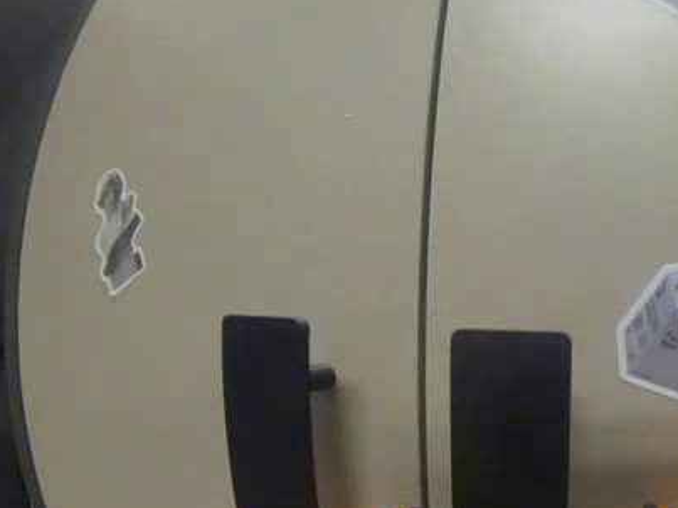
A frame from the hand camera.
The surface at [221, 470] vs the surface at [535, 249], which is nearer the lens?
The surface at [535, 249].
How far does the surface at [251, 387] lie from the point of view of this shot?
14.3 cm.
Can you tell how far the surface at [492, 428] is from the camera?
11.5 cm.
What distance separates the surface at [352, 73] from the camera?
19.2 cm.
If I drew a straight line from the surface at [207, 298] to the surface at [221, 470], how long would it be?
7.4 cm.
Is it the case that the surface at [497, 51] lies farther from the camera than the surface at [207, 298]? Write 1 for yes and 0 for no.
0
